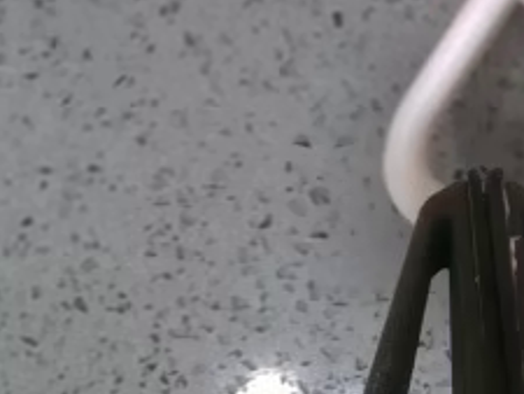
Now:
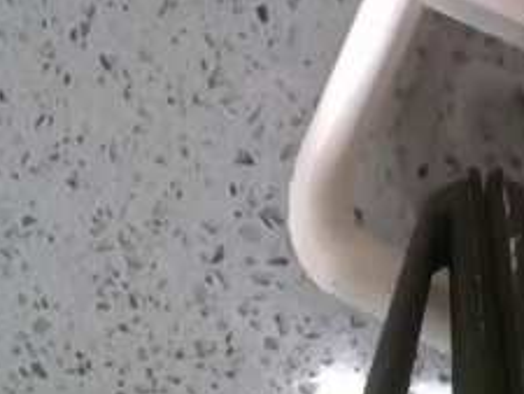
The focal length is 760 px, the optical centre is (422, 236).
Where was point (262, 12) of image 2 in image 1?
[337, 18]
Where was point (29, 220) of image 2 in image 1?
[94, 168]
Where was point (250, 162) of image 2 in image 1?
[307, 145]
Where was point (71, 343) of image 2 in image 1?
[115, 284]
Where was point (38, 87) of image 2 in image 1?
[123, 51]
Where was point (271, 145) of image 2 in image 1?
[328, 134]
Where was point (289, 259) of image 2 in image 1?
[330, 234]
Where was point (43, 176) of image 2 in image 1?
[114, 130]
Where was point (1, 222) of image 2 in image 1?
[67, 166]
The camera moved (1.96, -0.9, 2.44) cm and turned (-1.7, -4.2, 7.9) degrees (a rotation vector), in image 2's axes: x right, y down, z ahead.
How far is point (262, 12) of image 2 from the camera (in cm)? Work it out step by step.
In image 1: (337, 18)
Lens distortion: small
Corrected for the turn = (337, 18) rotated by (1.7, 4.2, -7.9) degrees = (362, 5)
Disparity in x = 362 - 262 = 100 px
Pixels from centre = 362 - 422 = -60 px
Depth = (focal length * move right - pixels from centre * move ahead) / disparity = (760 * 1.96 - (-60) * 2.44) / 100 = (1489.6 - (-146.4)) / 100 = 1636 / 100 = 16.4 cm
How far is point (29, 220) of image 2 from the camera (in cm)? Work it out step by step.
In image 1: (94, 168)
Lens distortion: small
Corrected for the turn = (94, 168) rotated by (1.7, 4.2, -7.9) degrees = (150, 188)
Disparity in x = 150 - 29 = 121 px
Pixels from centre = 150 - 422 = -272 px
Depth = (focal length * move right - pixels from centre * move ahead) / disparity = (760 * 1.96 - (-272) * 2.44) / 121 = (1489.6 - (-663.68)) / 121 = 2153.28 / 121 = 17.8 cm
